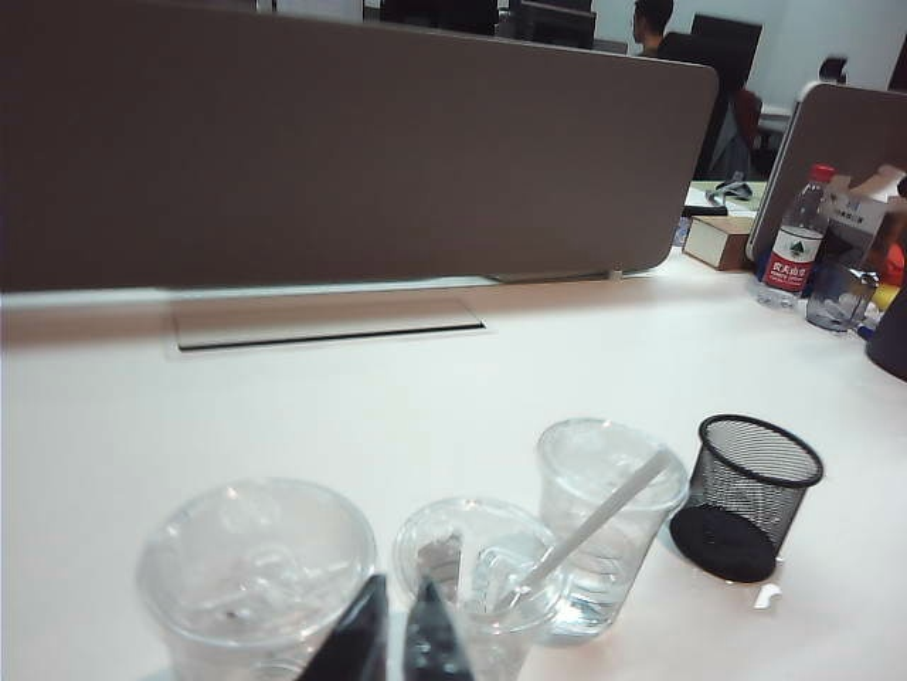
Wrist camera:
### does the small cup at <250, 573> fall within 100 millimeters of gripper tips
Nope

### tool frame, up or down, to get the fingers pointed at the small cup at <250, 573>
Down

